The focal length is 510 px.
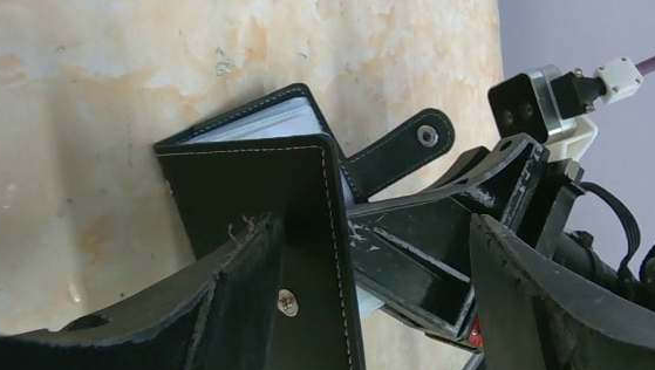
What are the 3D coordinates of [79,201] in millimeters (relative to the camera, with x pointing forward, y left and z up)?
(170, 79, -5)

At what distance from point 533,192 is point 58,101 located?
0.194 meters

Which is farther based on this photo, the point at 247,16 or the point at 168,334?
the point at 247,16

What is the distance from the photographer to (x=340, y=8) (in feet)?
0.967

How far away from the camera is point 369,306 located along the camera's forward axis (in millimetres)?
227

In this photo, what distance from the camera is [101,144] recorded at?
0.175m

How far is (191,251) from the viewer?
205 mm

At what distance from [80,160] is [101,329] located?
0.380ft

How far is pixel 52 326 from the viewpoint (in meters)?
0.163

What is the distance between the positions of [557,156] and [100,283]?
21.8 centimetres

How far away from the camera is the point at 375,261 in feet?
0.711

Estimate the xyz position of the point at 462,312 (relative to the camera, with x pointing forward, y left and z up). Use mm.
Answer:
(210, -57, -53)

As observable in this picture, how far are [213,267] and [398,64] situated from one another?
0.284 m

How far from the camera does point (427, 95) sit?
1.297 ft

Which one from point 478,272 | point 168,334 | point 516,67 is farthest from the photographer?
point 516,67

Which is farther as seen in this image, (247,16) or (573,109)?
(573,109)

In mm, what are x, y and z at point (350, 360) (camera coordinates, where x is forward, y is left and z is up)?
(150, -7, -51)

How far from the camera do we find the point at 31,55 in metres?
0.157

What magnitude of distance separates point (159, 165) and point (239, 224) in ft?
0.153

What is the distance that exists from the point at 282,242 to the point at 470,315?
0.104 m

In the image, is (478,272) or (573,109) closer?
(478,272)

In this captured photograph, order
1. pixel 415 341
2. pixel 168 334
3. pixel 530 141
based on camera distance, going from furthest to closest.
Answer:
pixel 415 341, pixel 530 141, pixel 168 334

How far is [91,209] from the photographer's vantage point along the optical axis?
0.569 feet
